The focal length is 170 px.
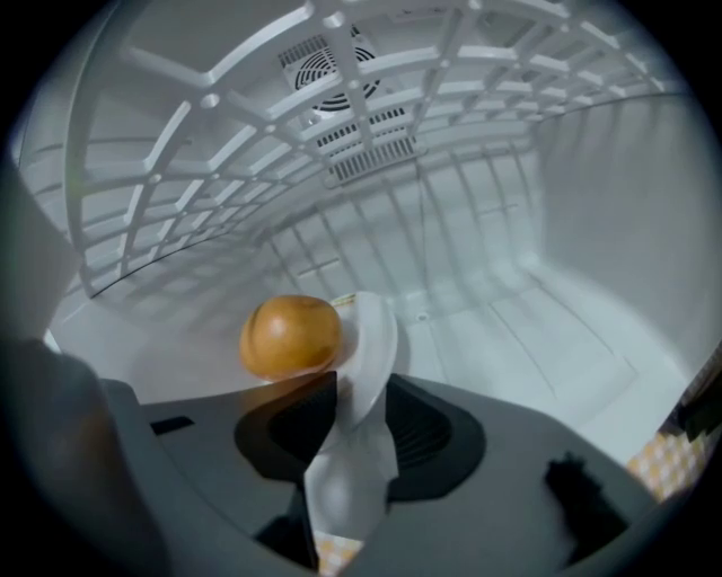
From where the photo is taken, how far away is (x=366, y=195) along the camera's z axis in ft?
0.52

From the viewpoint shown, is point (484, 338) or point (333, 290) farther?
point (333, 290)

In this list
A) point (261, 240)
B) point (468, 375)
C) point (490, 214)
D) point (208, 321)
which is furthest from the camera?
point (261, 240)

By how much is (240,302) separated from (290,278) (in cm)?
6.7

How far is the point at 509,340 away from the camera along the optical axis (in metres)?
0.11

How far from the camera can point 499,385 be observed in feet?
0.28

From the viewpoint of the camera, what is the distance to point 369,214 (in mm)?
166

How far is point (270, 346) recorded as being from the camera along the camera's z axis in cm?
10.5

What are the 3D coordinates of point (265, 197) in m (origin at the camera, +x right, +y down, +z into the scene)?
(-0.087, -0.081, 0.130)

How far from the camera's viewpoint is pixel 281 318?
10.6 centimetres

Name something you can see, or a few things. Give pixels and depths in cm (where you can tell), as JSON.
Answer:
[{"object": "round brown bun", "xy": [290, 335], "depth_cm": 10.5}, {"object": "wire shelf", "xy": [225, 135]}, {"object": "plate", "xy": [371, 337]}]

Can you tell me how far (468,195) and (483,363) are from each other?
155 mm

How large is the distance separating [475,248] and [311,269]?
0.19m

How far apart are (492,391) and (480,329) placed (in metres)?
0.06

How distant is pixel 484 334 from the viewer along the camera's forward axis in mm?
122

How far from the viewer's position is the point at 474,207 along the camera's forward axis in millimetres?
147

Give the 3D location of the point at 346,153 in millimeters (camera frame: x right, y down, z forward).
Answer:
(-13, -110, 118)

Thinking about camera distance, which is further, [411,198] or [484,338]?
[411,198]
